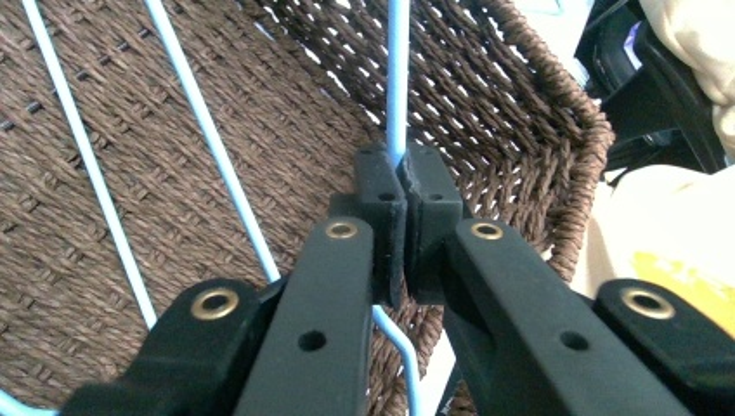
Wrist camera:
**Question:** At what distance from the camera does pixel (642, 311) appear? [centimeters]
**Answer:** 6.2 cm

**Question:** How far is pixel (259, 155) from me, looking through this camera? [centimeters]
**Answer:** 20.5 cm

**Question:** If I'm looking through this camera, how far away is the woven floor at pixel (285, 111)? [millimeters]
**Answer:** 219 mm

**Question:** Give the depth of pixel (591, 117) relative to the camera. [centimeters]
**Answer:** 17.4 cm

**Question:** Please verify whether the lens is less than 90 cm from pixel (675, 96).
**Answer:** yes

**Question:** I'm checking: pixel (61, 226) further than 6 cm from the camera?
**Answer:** yes

